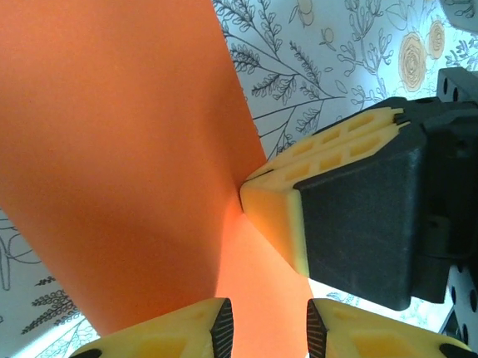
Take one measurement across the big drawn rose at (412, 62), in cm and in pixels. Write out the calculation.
Real size ≈ 3.7 cm
Edges: (412, 32), (412, 91)
Apparent size = 91 - 32 = 59 px
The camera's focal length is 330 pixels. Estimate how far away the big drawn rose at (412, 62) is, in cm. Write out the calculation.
Distance from the camera = focal length · real size / apparent size = 330 · 3.7 / 59 = 20.7 cm
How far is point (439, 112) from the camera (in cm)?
9.4
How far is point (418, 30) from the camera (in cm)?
21.5
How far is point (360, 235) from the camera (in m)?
0.097
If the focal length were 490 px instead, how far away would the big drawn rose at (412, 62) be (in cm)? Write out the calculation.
Distance from the camera = focal length · real size / apparent size = 490 · 3.7 / 59 = 30.7 cm
